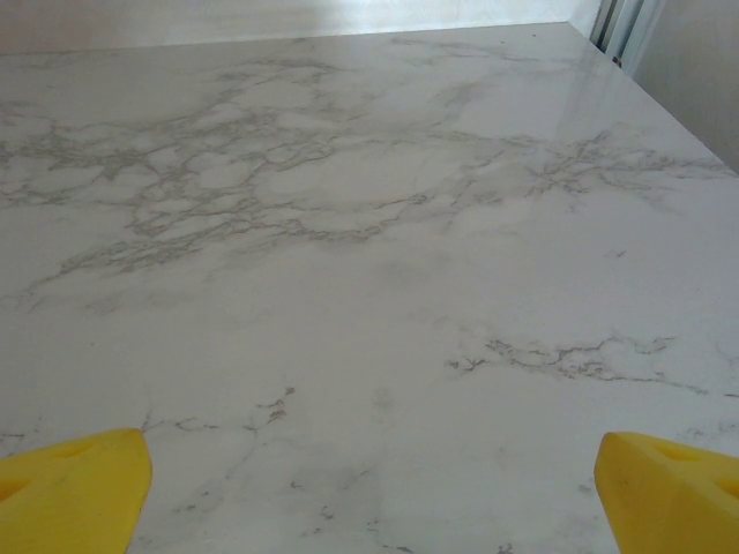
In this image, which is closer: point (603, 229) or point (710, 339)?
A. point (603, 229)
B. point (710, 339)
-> B
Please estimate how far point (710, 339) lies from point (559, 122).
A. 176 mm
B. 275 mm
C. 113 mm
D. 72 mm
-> A
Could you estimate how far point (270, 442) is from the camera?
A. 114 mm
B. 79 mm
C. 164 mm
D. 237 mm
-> C
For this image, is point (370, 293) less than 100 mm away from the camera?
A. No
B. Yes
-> A
